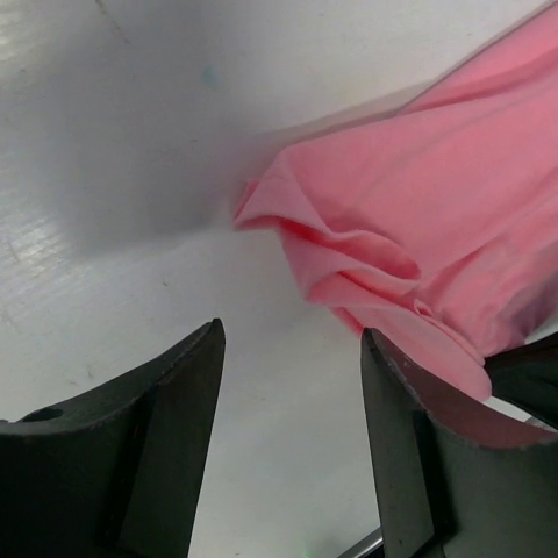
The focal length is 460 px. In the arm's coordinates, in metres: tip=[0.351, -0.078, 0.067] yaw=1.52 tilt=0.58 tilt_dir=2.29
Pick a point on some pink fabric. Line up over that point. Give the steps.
Pink fabric: pixel (446, 223)
Spot straight below the gripper: (239, 264)
Gap right in the picture ≈ 0.105 m
Gap up in the picture ≈ 0.004 m
Picture right, in the arm's axes = (cos(yaw), sin(yaw)) = (cos(1.52), sin(1.52)) = (0.051, 0.999)
Picture up, in the arm's axes = (-sin(yaw), cos(yaw)) = (-0.999, 0.051)
Move = gap right · picture right + gap up · picture up = 0.105 · (0.051, 0.999) + 0.004 · (-0.999, 0.051) = (0.001, 0.105) m
New position = tip + move = (0.351, -0.078) + (0.001, 0.105) = (0.352, 0.027) m
Length of the move = √(0.001² + 0.105²) = 0.105 m
Lined up before the move (within 0.02 m)? 0.105 ≥ 0.02, so no
